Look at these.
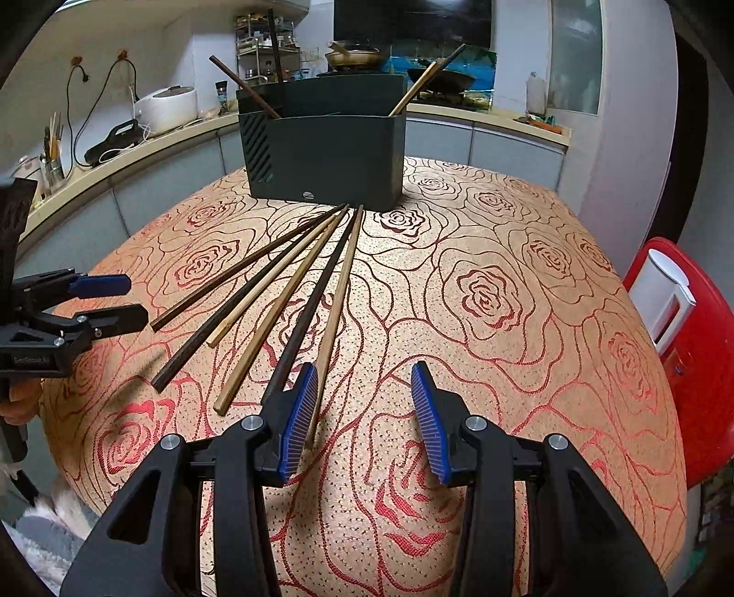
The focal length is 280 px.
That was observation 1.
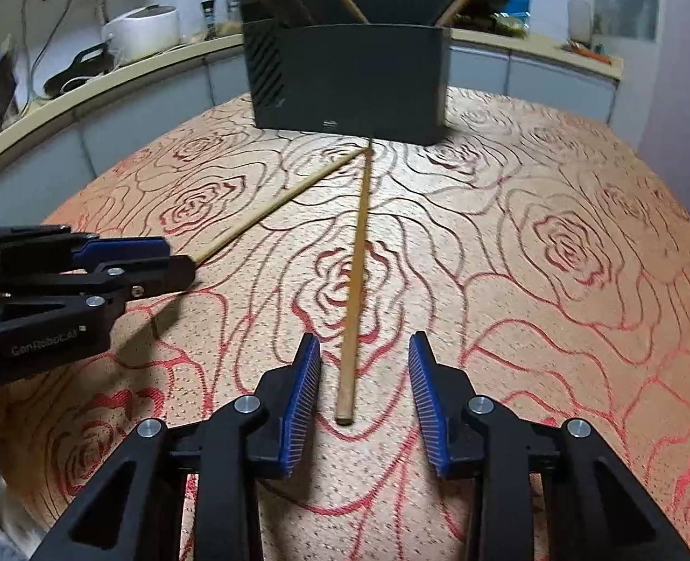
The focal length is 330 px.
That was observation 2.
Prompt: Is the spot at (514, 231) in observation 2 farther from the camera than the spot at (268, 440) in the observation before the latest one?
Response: Yep

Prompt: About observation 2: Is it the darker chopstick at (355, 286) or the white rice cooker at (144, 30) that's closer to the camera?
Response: The darker chopstick

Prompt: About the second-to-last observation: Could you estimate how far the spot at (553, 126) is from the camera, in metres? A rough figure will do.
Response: 0.78 metres

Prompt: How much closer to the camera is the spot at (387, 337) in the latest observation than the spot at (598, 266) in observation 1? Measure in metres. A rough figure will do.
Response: 0.11 metres

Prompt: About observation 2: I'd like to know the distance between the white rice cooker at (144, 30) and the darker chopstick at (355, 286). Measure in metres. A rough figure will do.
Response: 1.21 metres

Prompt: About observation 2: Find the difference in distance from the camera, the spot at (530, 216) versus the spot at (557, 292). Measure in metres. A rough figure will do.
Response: 0.05 metres

